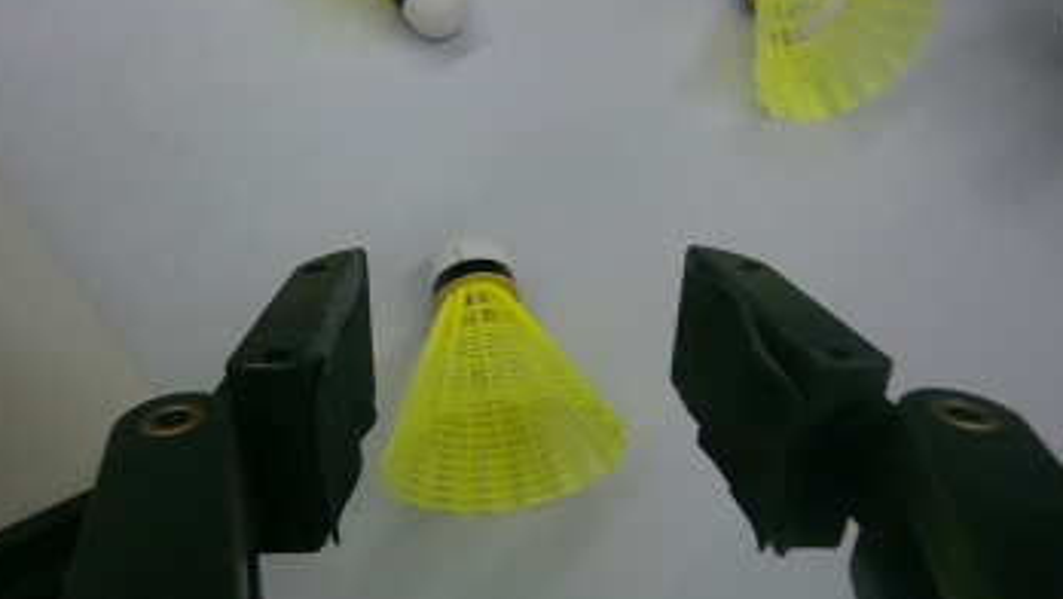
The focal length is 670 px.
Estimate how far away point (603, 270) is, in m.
0.237
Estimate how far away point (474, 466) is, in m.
0.199
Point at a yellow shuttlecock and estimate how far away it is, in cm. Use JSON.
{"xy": [508, 432], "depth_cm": 20.2}
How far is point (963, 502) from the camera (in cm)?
6.0
